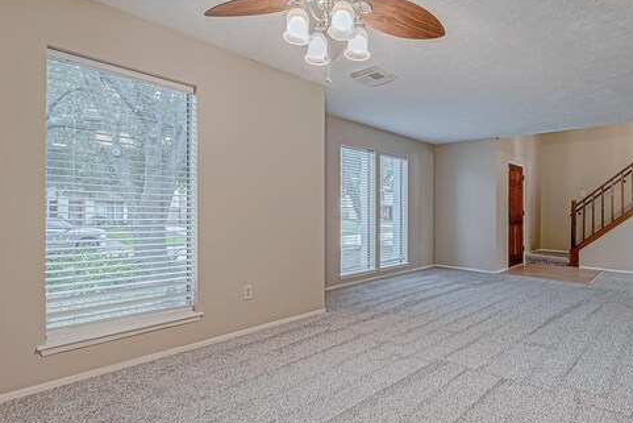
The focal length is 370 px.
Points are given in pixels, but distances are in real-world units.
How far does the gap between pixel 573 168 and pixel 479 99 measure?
544cm

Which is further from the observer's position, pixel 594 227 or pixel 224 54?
pixel 594 227

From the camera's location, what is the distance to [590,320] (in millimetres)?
3493

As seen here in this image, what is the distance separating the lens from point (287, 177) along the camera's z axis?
12.0 feet

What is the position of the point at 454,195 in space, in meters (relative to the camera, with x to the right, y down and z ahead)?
(2.59, -0.29, 6.71)

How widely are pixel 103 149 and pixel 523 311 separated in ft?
13.6

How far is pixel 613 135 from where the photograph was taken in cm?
718

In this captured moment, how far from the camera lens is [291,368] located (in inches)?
104

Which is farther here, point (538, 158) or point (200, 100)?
point (538, 158)

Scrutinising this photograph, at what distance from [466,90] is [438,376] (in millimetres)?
2839

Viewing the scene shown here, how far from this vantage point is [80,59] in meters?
2.59

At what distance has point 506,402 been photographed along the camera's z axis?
2078 millimetres

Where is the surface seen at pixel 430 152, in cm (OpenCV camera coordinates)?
(220, -113, 691)

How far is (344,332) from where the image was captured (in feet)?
11.0

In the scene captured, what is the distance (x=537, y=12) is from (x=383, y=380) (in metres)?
2.57

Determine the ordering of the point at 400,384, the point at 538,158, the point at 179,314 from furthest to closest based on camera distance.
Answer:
the point at 538,158 → the point at 179,314 → the point at 400,384

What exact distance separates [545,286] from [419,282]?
178 cm

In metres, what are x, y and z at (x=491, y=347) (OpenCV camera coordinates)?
(1.41, 1.09, 2.90)

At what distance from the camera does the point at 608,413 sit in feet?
6.31

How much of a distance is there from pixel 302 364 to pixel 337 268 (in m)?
2.61

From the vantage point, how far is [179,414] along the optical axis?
2.13 meters

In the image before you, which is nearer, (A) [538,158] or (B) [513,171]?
(B) [513,171]

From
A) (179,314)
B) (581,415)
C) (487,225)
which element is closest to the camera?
(581,415)
